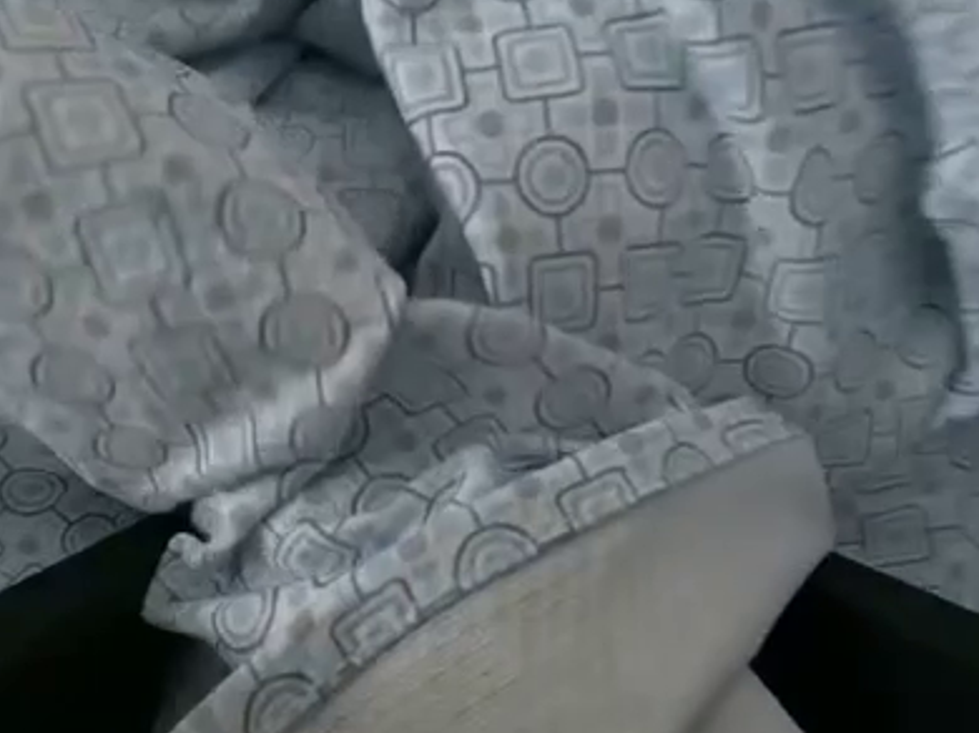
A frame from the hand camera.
wrist image vertical delta from the tool axis to the grey-blue cloth seen at (144, 244): up: 4.5 centimeters
the grey-blue cloth seen at (144, 244) L/R of the jaws: left
the grey-blue cloth seen at (144, 244) depth estimate: 8.4 centimeters
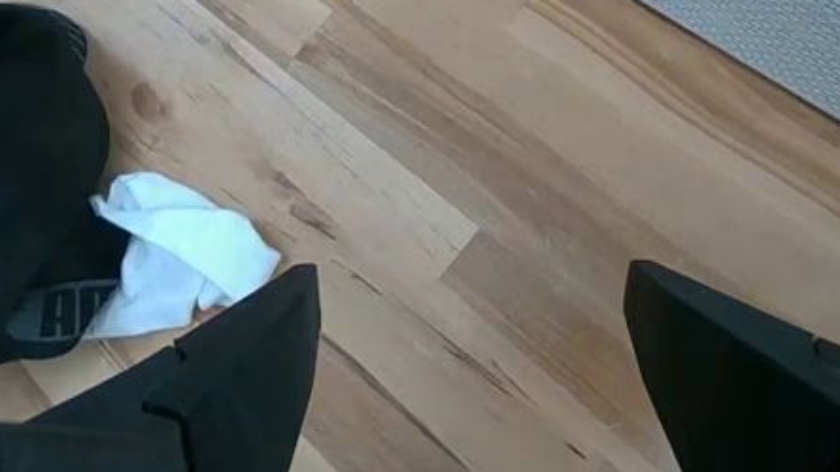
the small white cloth seen at (201, 261) L/R of the jaws: left
the small white cloth seen at (201, 261) depth estimate: 30.7 centimeters
